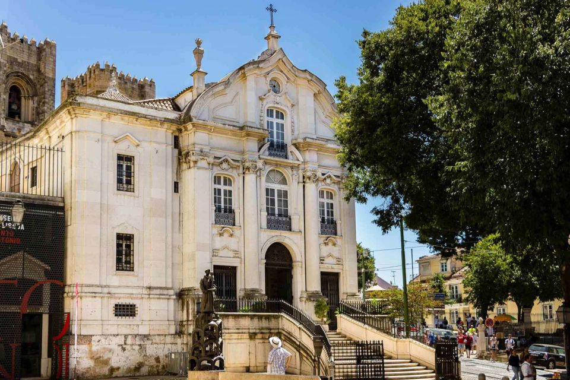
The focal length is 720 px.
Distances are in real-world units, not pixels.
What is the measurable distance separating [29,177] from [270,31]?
45.1 feet

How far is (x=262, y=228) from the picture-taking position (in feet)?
109

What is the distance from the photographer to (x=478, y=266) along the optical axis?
46.2 m

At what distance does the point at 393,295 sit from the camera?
4331 centimetres

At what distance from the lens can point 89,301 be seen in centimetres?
2822

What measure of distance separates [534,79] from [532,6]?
261 centimetres

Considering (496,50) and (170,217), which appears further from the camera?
(170,217)

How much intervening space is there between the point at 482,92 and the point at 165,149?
16.5m

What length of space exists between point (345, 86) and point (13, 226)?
13.9 meters

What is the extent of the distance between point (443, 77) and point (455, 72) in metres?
1.82

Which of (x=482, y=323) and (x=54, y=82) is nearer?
(x=482, y=323)

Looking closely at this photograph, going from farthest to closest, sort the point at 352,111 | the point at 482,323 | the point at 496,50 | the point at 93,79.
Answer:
the point at 93,79 → the point at 482,323 → the point at 352,111 → the point at 496,50

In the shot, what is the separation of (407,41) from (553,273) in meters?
21.6

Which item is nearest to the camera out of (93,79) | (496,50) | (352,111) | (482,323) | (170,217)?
(496,50)

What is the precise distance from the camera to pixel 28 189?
33.1m

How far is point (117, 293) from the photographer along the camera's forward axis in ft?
95.3

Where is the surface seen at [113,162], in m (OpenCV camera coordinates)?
(-7.24, -1.16, 30.14)

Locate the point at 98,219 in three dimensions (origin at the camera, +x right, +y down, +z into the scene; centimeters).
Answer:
(-758, 120, 2914)

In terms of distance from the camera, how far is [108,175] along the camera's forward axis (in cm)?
2989

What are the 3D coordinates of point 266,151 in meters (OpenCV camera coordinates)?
(-0.86, -1.82, 34.06)

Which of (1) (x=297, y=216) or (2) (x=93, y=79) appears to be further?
(2) (x=93, y=79)

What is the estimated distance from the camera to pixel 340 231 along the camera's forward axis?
118 feet
